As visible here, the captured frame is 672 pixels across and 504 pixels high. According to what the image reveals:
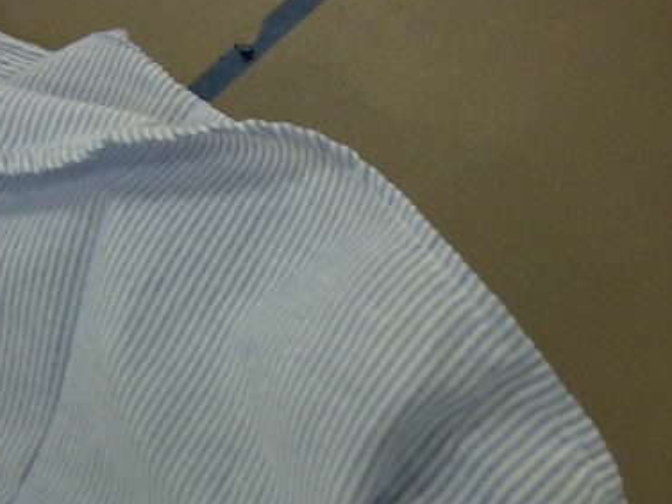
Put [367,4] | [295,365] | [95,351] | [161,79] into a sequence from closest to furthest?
[295,365] < [95,351] < [161,79] < [367,4]

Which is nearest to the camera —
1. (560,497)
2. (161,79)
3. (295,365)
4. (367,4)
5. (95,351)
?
(560,497)

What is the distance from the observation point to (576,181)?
22.5 centimetres

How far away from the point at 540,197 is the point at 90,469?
140mm

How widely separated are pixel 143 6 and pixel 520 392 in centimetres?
19.1

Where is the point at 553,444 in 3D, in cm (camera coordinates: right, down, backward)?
(4.1, 3.6, -15.6)

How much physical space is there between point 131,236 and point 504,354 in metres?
0.099

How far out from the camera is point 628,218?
0.219 meters

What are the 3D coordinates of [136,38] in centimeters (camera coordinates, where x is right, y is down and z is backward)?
(-6.6, -7.1, -27.5)

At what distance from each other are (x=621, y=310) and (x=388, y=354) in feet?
0.269

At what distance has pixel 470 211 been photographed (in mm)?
229

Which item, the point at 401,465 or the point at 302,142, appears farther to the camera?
the point at 302,142

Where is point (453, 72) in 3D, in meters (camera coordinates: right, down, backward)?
(0.034, -0.052, -0.244)

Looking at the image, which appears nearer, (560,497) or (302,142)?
(560,497)

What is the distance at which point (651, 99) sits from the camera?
0.748 ft

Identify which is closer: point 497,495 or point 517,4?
point 497,495

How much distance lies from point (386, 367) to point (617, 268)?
8.7cm

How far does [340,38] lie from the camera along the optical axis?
25.6cm

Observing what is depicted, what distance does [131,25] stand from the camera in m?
0.278

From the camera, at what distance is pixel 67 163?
0.213m

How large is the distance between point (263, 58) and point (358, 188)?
94 millimetres

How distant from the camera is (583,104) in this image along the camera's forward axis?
0.232m

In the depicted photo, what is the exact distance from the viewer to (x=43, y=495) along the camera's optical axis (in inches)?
8.61
